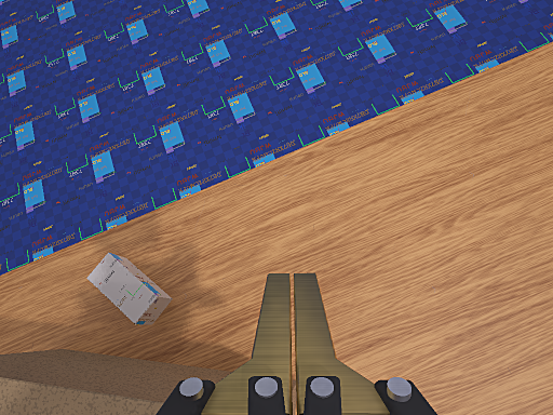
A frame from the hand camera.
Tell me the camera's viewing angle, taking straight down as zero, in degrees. 20
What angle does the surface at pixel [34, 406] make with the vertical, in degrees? 90
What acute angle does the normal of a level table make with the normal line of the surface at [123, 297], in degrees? 0
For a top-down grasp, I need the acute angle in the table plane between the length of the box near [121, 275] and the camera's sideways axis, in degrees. 37
